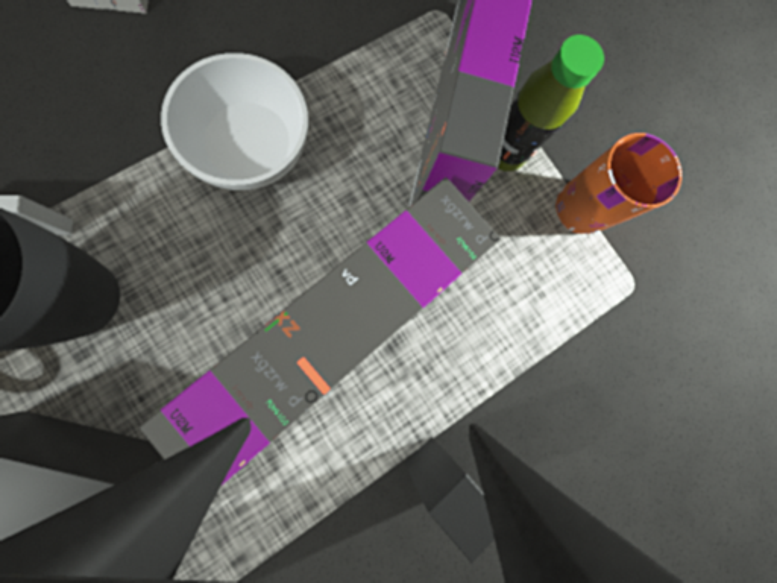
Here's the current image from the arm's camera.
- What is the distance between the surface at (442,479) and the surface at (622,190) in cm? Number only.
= 30.5
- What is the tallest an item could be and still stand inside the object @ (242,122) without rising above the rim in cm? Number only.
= 3.6
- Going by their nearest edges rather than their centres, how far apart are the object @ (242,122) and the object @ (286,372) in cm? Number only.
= 10.6
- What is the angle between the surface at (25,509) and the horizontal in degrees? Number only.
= 0
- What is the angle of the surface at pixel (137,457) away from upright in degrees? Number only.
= 0
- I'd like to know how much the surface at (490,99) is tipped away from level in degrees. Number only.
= 0
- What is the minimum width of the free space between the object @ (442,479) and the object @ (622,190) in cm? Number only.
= 23.3
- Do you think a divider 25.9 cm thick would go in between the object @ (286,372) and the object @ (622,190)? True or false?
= False
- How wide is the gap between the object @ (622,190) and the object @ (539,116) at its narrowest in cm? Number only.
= 4.1
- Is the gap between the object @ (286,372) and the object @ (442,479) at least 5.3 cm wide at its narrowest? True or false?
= True
